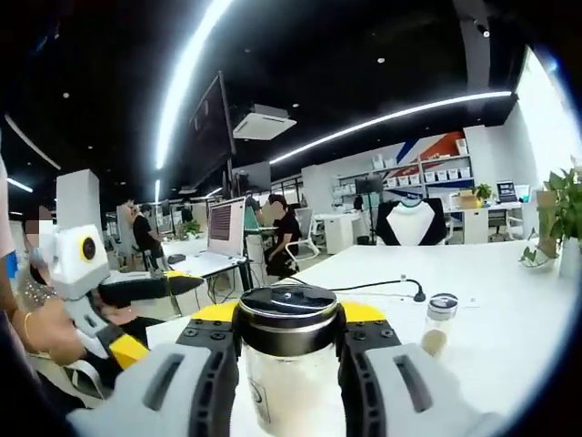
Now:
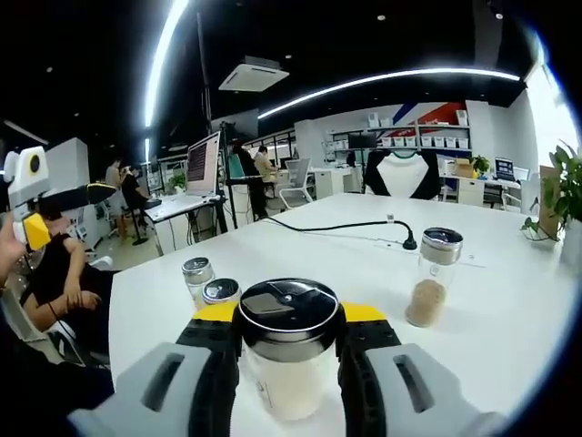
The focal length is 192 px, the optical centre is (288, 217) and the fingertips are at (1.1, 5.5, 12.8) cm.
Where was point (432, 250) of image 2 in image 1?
[435, 314]
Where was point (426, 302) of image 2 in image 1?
[431, 349]
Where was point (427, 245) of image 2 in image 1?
[432, 310]
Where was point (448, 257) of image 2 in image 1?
[447, 316]
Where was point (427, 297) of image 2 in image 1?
[433, 344]
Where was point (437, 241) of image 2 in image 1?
[439, 308]
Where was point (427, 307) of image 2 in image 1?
[433, 352]
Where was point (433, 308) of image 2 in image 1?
[438, 352]
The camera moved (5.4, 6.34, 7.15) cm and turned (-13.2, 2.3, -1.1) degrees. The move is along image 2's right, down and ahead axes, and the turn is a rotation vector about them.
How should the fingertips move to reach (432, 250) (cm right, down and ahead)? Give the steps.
Match in image 1: (435, 314)
Lens distortion: too large to triangulate
Estimated depth ≈ 16.0 cm
Right of the camera ≈ 15.4 cm
Down from the camera ≈ 3.6 cm
From the fingertips = (right, down, depth) - fingertips = (15.4, 3.6, 16.0) - (1.1, 5.5, 12.8) = (14.3, -1.9, 3.2) cm
Between the fingers? no
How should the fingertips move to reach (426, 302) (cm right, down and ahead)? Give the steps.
Match in image 1: (431, 349)
Lens distortion: too large to triangulate
Estimated depth ≈ 17.1 cm
Right of the camera ≈ 16.7 cm
Down from the camera ≈ 10.4 cm
From the fingertips = (right, down, depth) - fingertips = (16.7, 10.4, 17.1) - (1.1, 5.5, 12.8) = (15.6, 4.9, 4.3) cm
Between the fingers? no
